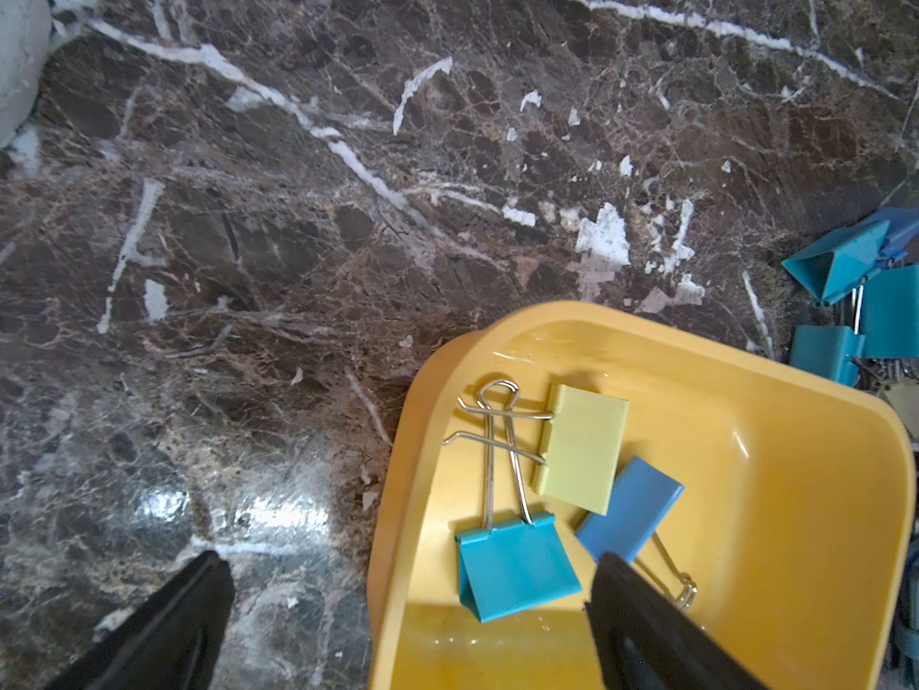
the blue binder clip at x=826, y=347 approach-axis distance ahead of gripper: 14 cm
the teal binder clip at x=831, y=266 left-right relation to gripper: right
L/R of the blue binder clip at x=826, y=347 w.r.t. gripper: right
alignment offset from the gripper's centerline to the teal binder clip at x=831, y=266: 23 cm right, 3 cm up
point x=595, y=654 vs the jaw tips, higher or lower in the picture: lower
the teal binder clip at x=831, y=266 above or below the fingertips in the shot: above
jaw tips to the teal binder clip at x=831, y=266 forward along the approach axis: 15 cm
